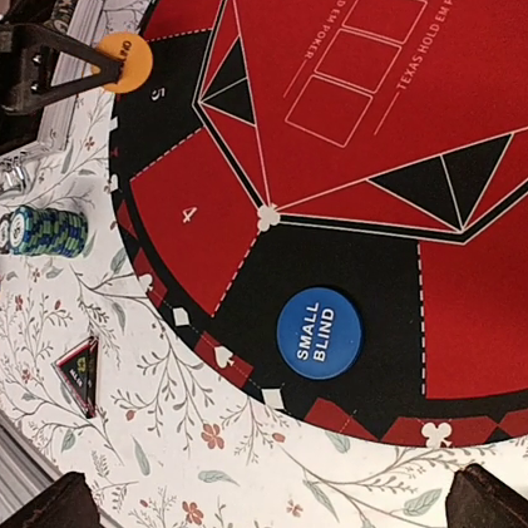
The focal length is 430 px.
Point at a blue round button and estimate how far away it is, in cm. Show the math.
Location: (319, 331)
Edge pixels: (319, 287), (319, 379)
Size in the image = 379 - 287 = 92 px
True size: about 4.8 cm
Depth = focal length * true size / size in the image = 430 * 4.8 / 92 = 22.4 cm
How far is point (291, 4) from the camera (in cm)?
25.6
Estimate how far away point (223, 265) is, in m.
0.26
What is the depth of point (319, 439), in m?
0.22
